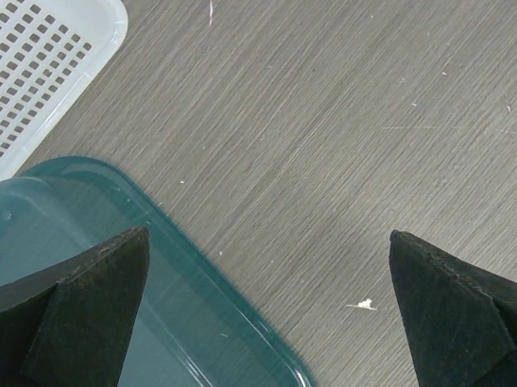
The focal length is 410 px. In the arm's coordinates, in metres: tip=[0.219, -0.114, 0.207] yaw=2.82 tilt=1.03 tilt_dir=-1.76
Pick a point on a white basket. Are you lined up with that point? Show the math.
White basket: pixel (0, 29)
Spot straight below the gripper: (322, 242)
Offset right in the image ≈ -0.246 m
Offset up in the image ≈ 0.168 m
Image right, in the arm's axes = (cos(yaw), sin(yaw)) = (cos(2.82), sin(2.82)) = (-0.949, 0.316)
Image up, in the arm's axes = (-sin(yaw), cos(yaw)) = (-0.316, -0.949)
Move = offset right × image right + offset up × image up = -0.246 × (-0.949, 0.316) + 0.168 × (-0.316, -0.949) = (0.180, -0.237) m
New position = tip + move = (0.219, -0.114) + (0.180, -0.237) = (0.399, -0.351) m
Distance to move = √(0.180² + (-0.237)²) = 0.298 m
Lined up (within 0.02 m)? 0.298 ≥ 0.02, so no
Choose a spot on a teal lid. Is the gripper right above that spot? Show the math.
Teal lid: pixel (50, 225)
Spot straight below the gripper: (322, 242)
Offset right in the image ≈ -0.187 m
Offset up in the image ≈ 0.011 m
Image right, in the arm's axes = (cos(yaw), sin(yaw)) = (cos(2.82), sin(2.82)) = (-0.949, 0.316)
Image up, in the arm's axes = (-sin(yaw), cos(yaw)) = (-0.316, -0.949)
Move = offset right × image right + offset up × image up = -0.187 × (-0.949, 0.316) + 0.011 × (-0.316, -0.949) = (0.174, -0.070) m
New position = tip + move = (0.219, -0.114) + (0.174, -0.070) = (0.393, -0.184) m
Distance to move = √(0.174² + (-0.070)²) = 0.188 m
Lined up (within 0.02 m)? 0.188 ≥ 0.02, so no
